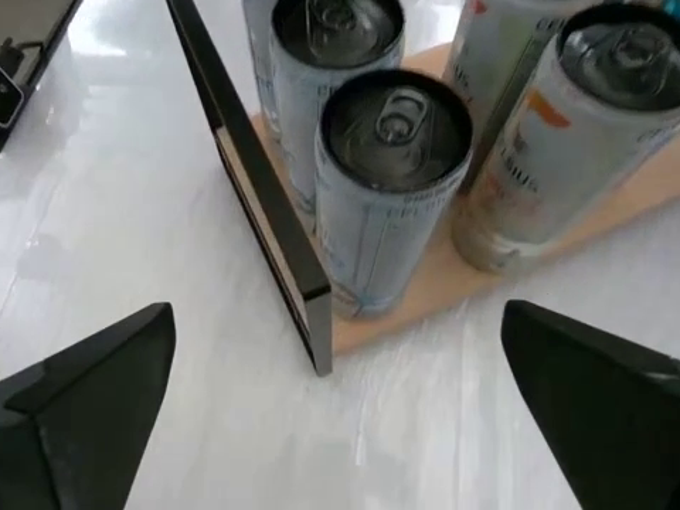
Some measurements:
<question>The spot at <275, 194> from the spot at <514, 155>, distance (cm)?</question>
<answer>12.1 centimetres</answer>
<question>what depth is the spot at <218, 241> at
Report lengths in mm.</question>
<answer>366 millimetres</answer>
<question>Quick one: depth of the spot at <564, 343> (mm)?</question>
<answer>94 millimetres</answer>
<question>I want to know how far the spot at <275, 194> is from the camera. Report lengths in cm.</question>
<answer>17.8 centimetres</answer>
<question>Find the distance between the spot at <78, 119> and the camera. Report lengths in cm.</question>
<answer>41.8 centimetres</answer>
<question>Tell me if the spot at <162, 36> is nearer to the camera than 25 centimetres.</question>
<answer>No</answer>
